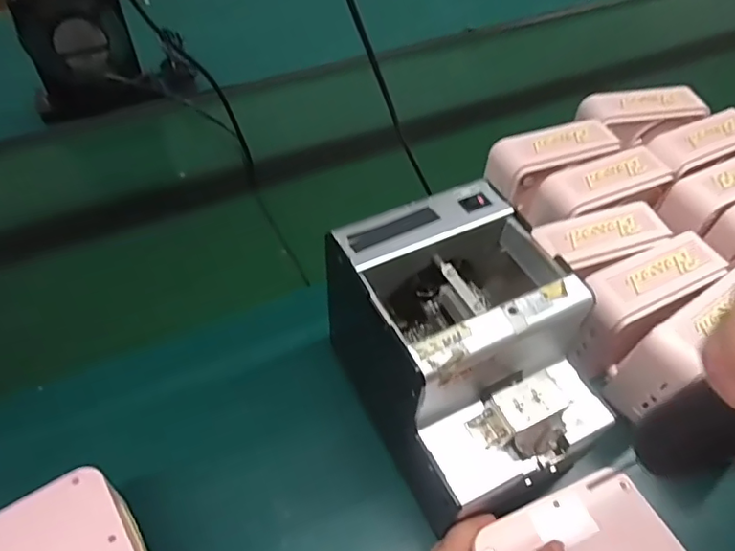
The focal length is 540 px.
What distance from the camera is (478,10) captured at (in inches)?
39.11

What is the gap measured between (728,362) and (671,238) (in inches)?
10.73

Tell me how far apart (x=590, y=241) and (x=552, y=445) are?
0.564 feet

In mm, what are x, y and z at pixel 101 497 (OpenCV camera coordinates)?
(-167, 141, 331)

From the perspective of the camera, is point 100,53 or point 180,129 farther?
point 180,129

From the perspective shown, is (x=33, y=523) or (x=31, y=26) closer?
(x=33, y=523)

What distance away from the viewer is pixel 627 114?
55.5 cm

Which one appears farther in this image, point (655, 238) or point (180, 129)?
point (180, 129)

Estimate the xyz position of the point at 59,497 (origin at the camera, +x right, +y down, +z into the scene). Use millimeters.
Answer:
(-195, 142, 334)

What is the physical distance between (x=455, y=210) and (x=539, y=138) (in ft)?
0.632

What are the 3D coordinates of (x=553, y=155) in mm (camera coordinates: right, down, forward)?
(172, -109, 498)

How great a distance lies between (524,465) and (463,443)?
0.130 ft

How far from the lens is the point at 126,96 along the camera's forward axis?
29.53 inches

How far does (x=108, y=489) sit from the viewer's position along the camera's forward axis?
33.8 cm

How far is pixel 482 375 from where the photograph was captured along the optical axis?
0.357 m

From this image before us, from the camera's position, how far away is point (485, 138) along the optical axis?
0.888 meters

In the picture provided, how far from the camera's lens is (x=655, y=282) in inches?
15.48

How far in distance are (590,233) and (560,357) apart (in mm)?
115

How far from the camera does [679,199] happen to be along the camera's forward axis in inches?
18.59

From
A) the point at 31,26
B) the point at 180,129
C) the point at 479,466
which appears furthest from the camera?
the point at 180,129

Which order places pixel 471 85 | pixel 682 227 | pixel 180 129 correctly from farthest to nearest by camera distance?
pixel 471 85 → pixel 180 129 → pixel 682 227

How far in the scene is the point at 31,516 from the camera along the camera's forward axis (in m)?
0.325

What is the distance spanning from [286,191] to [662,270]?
0.467 meters
